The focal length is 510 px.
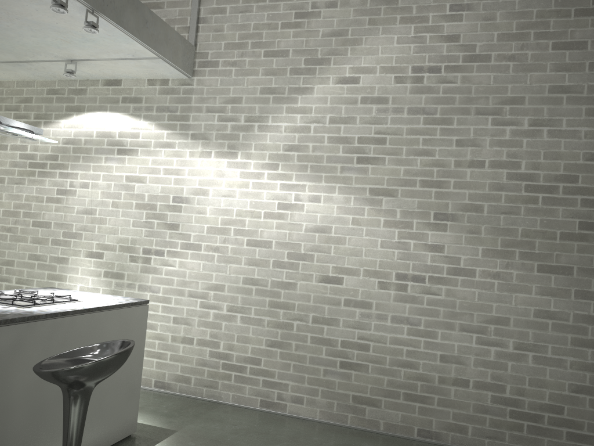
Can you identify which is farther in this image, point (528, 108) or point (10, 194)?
point (10, 194)

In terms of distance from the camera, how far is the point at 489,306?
406 centimetres

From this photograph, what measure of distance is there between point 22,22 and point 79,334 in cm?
251

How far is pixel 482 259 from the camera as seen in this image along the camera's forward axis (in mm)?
4096

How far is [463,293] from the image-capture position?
4121 mm

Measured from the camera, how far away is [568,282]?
3.91 m

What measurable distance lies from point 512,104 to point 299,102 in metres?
1.78

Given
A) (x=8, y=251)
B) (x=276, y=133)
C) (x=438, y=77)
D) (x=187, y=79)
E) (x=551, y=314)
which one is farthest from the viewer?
(x=8, y=251)

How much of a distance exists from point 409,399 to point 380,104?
247 centimetres

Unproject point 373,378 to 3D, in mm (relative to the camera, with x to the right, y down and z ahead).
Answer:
(639, 1295, 4279)

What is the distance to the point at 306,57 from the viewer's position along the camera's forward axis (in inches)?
183

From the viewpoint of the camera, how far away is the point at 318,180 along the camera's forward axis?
453cm

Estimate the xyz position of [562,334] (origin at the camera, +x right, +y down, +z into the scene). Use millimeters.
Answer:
(2010, 846, 3896)

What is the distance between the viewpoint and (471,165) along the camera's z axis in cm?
417

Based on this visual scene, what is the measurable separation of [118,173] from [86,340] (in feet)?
7.77

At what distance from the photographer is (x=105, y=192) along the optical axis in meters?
5.16

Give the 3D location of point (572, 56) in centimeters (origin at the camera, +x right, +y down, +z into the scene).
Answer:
(215, -130, 401)

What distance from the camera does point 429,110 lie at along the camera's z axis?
169 inches

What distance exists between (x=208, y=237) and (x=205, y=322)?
783 millimetres

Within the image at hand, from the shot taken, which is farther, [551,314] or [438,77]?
[438,77]

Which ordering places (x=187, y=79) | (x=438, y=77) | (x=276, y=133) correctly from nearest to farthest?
1. (x=438, y=77)
2. (x=276, y=133)
3. (x=187, y=79)

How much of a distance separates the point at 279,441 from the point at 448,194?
2347 mm
